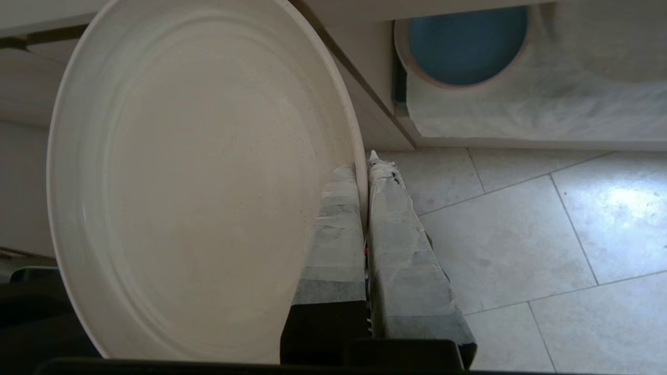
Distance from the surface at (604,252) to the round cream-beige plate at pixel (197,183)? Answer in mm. 1088 millimeters.
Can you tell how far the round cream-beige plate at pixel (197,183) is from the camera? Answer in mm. 190 millimeters.
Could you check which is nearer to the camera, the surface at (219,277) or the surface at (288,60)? The surface at (288,60).
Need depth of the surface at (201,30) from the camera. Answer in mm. 169 millimeters.
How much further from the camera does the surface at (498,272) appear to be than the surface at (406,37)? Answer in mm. 375 millimeters.
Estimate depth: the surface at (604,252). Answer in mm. 899 millimeters.
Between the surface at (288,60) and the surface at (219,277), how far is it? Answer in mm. 123 millimeters.
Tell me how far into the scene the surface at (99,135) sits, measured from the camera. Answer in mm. 192 millimeters.
